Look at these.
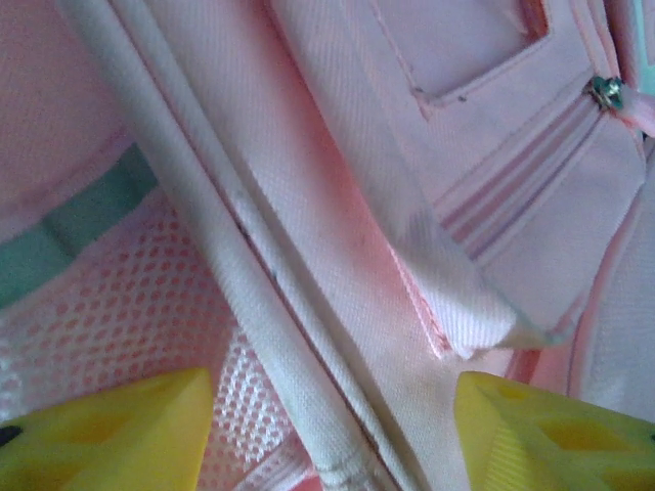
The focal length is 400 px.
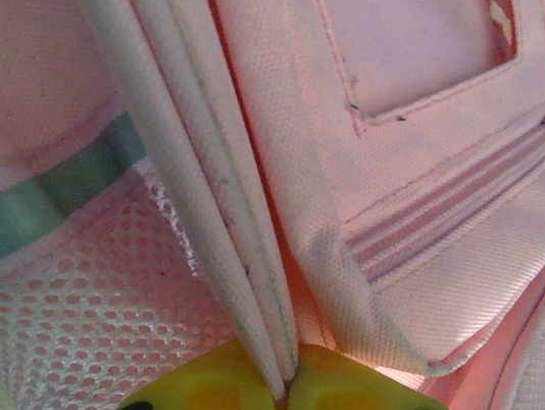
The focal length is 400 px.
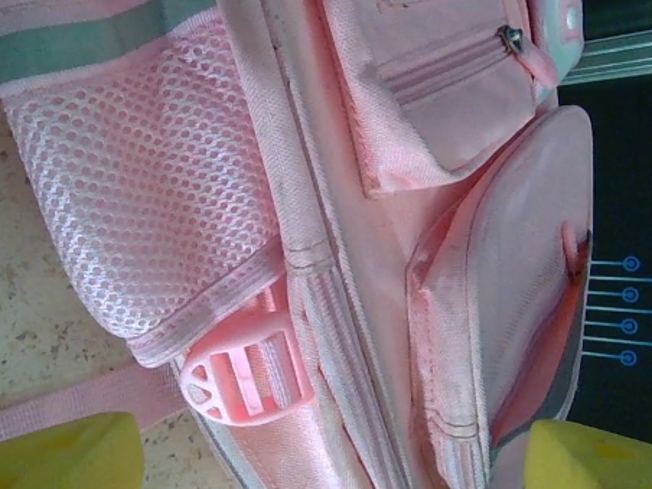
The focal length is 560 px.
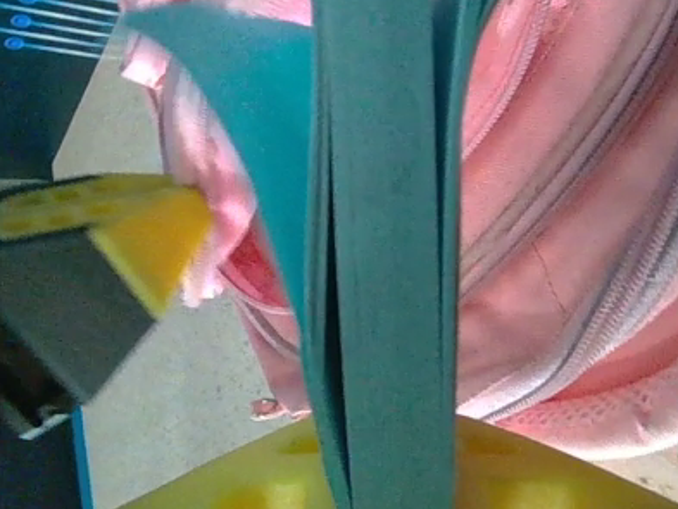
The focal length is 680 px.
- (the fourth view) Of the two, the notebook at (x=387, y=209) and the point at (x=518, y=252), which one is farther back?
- The point at (x=518, y=252)
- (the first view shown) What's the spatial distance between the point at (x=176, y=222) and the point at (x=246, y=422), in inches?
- About 1.9 inches
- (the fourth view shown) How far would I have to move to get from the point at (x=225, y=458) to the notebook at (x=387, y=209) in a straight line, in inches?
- About 1.6 inches
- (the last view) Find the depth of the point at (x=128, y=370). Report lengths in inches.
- About 27.5 inches
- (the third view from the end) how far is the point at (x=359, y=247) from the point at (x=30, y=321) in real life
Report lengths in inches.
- About 3.2 inches
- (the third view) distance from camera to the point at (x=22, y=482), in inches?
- About 2.7 inches
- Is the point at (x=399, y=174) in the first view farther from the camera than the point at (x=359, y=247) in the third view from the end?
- No
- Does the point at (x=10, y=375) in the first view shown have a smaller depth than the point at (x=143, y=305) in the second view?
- Yes
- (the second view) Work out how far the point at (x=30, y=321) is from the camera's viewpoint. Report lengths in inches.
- About 3.4 inches
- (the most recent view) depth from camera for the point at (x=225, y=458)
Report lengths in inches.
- About 3.2 inches
